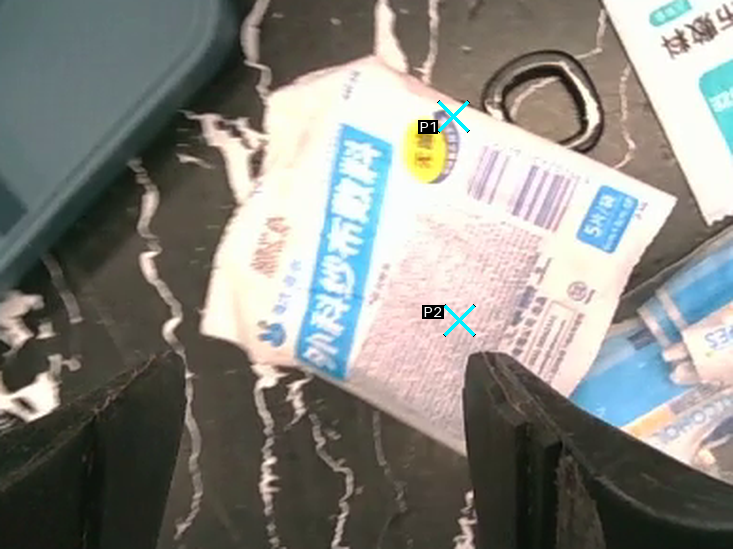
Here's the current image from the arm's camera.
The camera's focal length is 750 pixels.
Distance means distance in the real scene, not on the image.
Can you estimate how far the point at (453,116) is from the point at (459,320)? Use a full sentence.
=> A string stretched from the point at (459,320) to the point at (453,116) would measure 55 millimetres.
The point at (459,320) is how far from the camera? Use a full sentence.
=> The distance from the camera to the point at (459,320) comes out to 203 millimetres.
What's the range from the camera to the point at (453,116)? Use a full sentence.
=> The point at (453,116) lies at roughly 198 millimetres from the camera.
